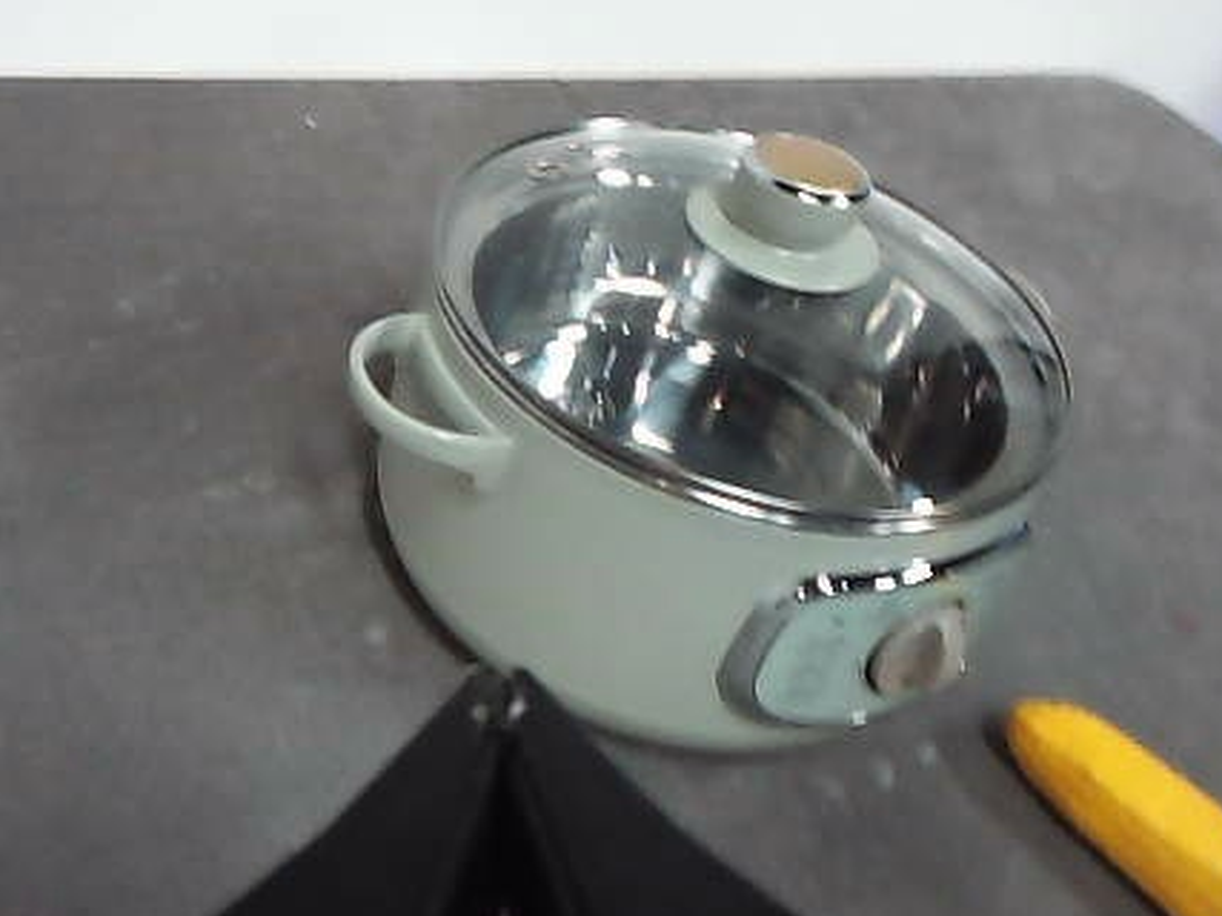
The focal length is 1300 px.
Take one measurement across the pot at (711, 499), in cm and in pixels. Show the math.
Real size: about 21.4 cm
Opposite edges: (433, 275), (993, 592)
Size in the image = sqrt((993 - 433)^2 + (592 - 275)^2) = 643 px
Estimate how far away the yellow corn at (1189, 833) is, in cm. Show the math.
Real size: about 4.0 cm
Opposite edges: (1146, 892), (1213, 802)
Size in the image = sqrt((1213 - 1146)^2 + (892 - 802)^2) = 112 px
Distance from the camera = focal length * real size / size in the image = 1300 * 4.0 / 112 = 46.4 cm
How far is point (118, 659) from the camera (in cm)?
46.6
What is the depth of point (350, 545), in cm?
53.0
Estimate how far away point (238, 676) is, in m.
0.472
